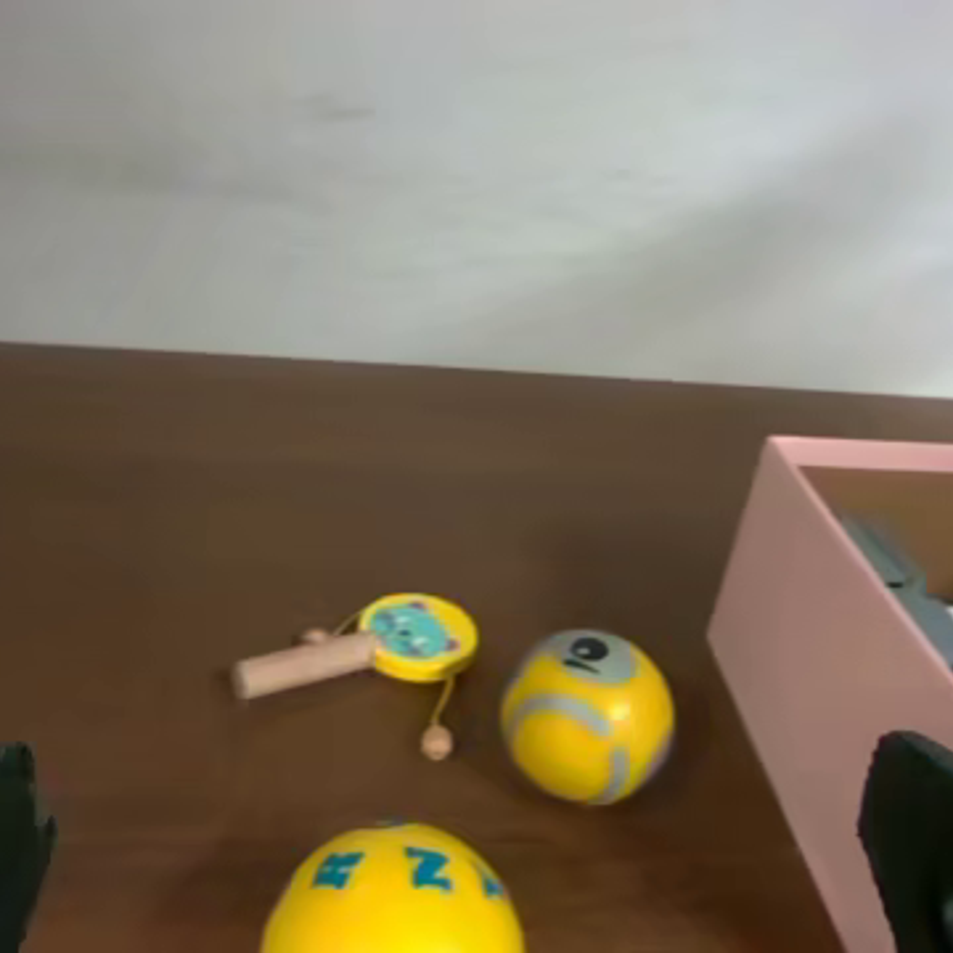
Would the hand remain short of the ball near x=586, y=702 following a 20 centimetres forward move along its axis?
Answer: no
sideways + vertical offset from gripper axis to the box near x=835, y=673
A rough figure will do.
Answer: 12 centimetres right, 11 centimetres down
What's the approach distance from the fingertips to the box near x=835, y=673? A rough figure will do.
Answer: 15 centimetres
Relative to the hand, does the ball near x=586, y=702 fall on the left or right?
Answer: right
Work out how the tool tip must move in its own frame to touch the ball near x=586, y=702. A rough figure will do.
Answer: 4 centimetres right, 11 centimetres down, 14 centimetres forward
